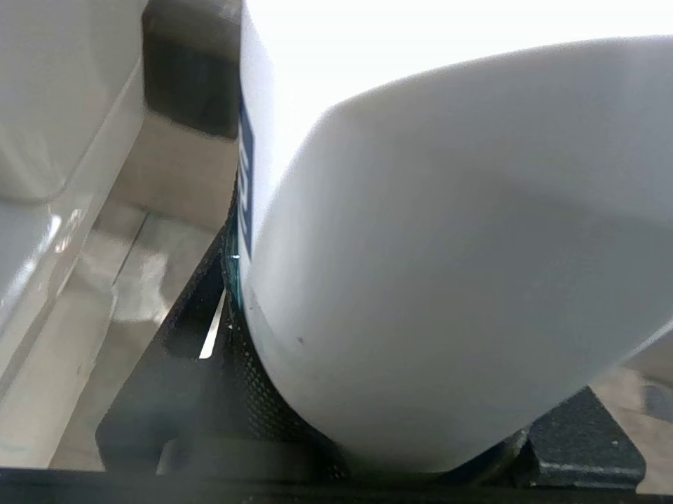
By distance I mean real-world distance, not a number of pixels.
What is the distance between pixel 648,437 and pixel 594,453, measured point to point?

36.9 inches

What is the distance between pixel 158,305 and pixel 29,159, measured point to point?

20.1 inches

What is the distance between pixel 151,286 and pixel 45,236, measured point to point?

18.5 inches

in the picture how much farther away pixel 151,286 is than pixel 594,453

24.3 inches

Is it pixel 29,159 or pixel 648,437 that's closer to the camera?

pixel 29,159

